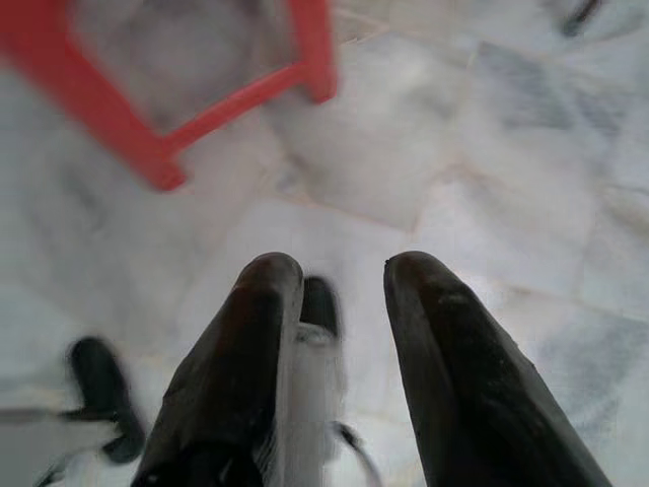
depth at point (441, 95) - 66 cm
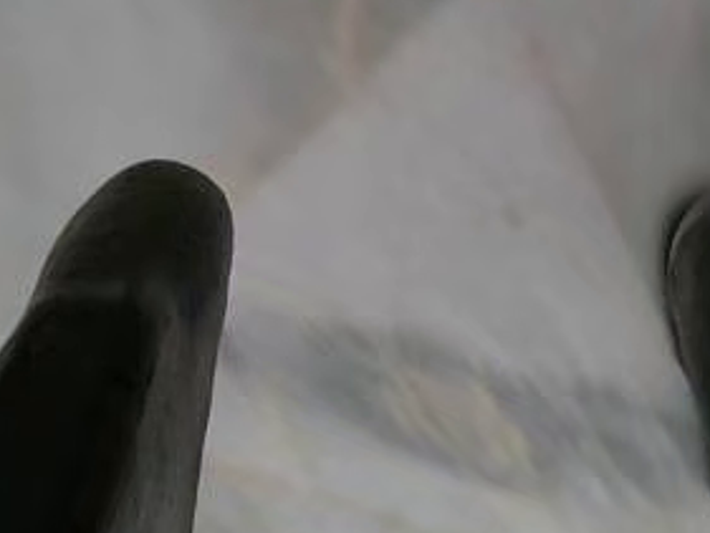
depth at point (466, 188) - 64 cm
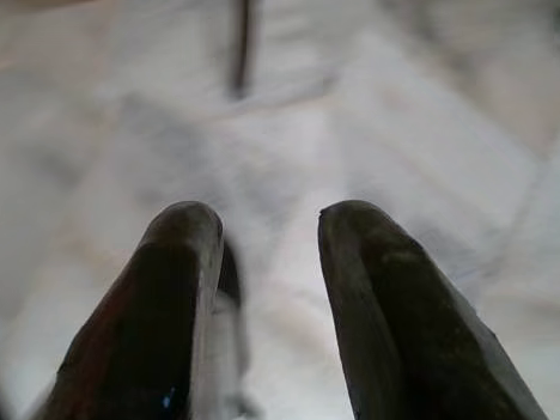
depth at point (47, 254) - 61 cm
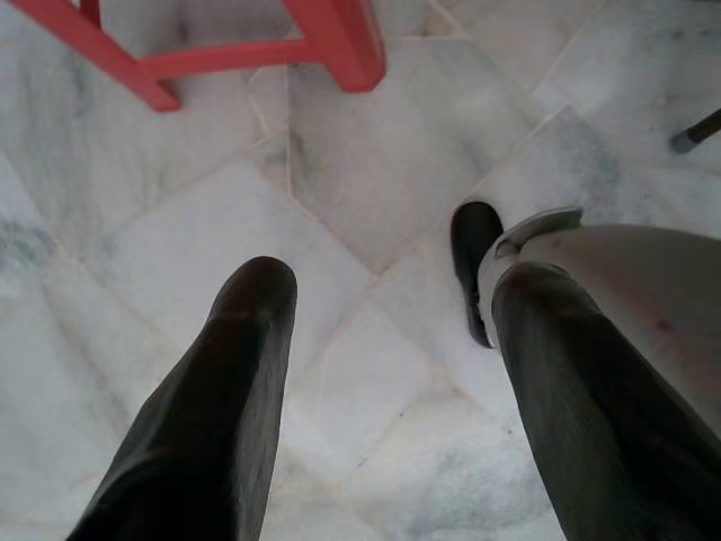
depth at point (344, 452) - 68 cm
